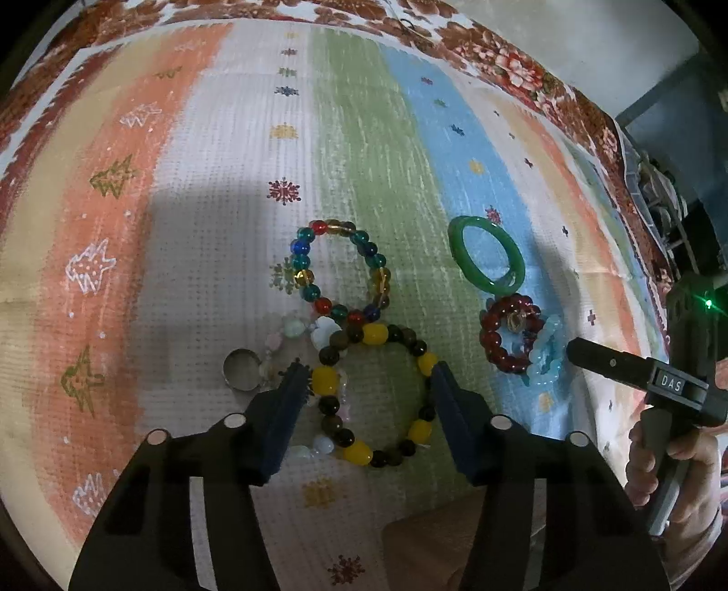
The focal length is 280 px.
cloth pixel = (191, 191)
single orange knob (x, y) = Not in frame.
